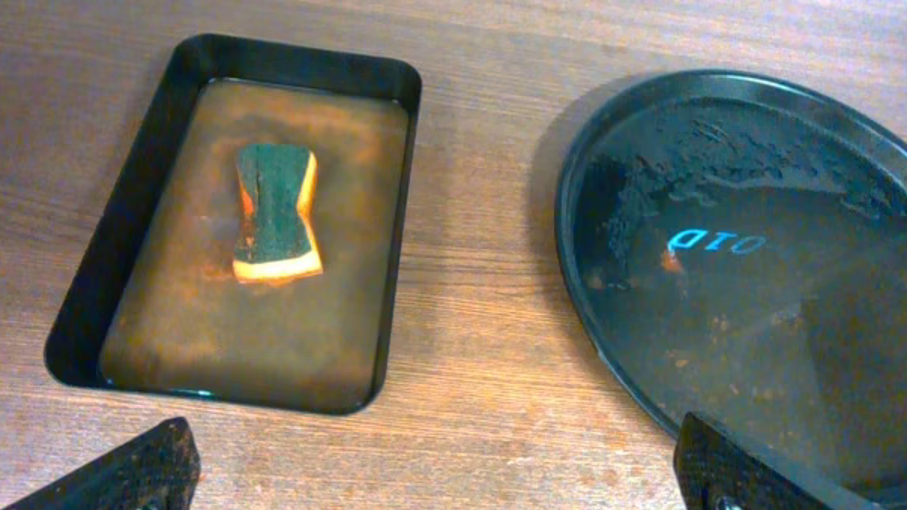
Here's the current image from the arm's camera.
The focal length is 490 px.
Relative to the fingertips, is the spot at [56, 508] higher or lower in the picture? The spot at [56, 508] is lower in the picture.
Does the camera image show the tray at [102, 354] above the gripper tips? Yes.
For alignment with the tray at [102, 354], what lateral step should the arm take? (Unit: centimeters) Roughly 20.8 cm to the left for the tray at [102, 354].
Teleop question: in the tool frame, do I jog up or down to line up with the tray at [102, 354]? To aim directly at the tray at [102, 354], the end effector must shift, in its own frame, down.
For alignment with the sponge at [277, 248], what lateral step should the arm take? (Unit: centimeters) Roughly 10.3 cm to the left for the sponge at [277, 248].
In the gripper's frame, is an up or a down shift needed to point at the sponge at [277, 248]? For pointing at the sponge at [277, 248], the required vertical shift in the end effector's frame is down.
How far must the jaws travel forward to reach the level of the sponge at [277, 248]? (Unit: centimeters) Close to 21.4 cm.
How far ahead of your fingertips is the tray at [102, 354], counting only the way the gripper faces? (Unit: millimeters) Around 174 mm to go.
